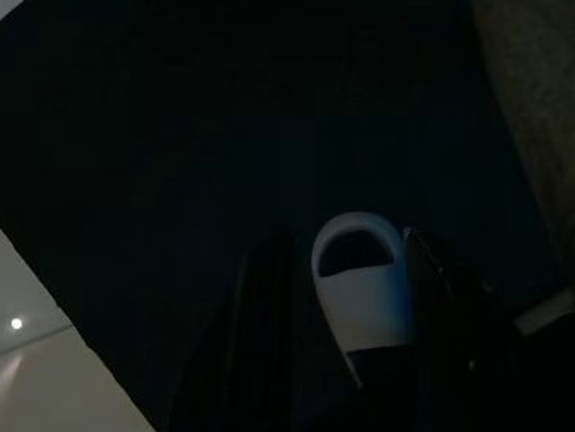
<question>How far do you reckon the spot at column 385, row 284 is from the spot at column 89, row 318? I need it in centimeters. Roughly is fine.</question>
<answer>34 cm</answer>
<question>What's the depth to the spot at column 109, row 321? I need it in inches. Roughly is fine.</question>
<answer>25 in</answer>
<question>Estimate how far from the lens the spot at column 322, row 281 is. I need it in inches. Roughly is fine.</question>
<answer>20 in</answer>
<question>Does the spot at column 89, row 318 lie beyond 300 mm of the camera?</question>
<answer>yes</answer>
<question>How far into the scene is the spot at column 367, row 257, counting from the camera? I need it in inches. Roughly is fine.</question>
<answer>20 in</answer>
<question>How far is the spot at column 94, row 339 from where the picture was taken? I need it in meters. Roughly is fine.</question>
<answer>0.66 m</answer>
